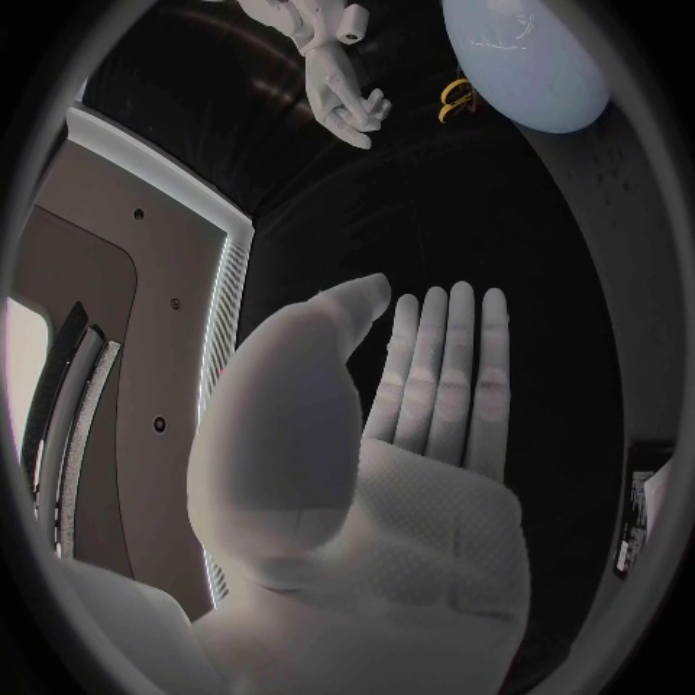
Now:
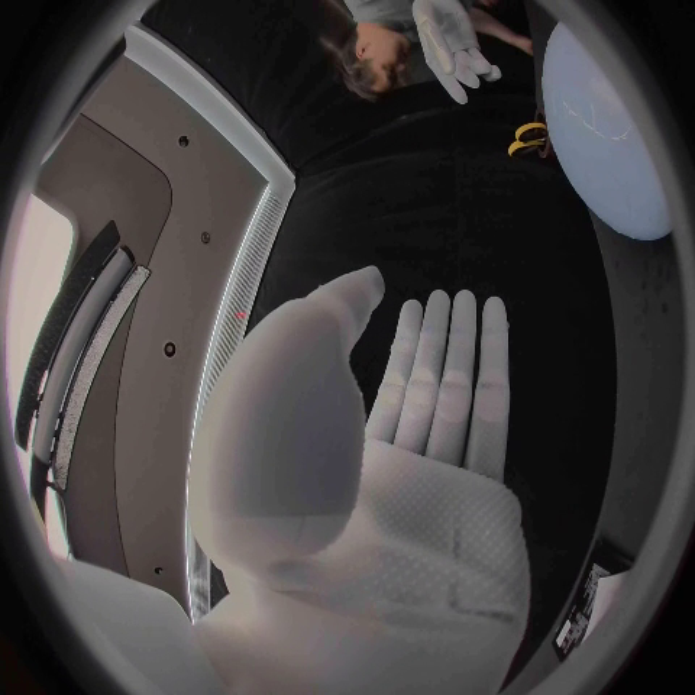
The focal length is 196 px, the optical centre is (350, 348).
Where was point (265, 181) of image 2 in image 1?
[224, 233]
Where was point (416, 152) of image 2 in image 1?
[360, 160]
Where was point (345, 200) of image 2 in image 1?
[302, 227]
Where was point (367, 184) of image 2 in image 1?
[320, 205]
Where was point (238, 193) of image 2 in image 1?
[199, 251]
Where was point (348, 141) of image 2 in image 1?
[295, 170]
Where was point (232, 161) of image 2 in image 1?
[189, 222]
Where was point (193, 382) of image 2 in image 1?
[189, 451]
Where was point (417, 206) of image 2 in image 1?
[371, 209]
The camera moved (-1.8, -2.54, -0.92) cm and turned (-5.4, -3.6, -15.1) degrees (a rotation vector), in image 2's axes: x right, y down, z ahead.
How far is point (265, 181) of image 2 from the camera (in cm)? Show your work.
Match in image 1: (224, 233)
Lens distortion: too large to triangulate
Depth ≈ 130.3 cm
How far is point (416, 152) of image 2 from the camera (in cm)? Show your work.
Match in image 1: (360, 160)
Lens distortion: too large to triangulate
Depth ≈ 80.2 cm
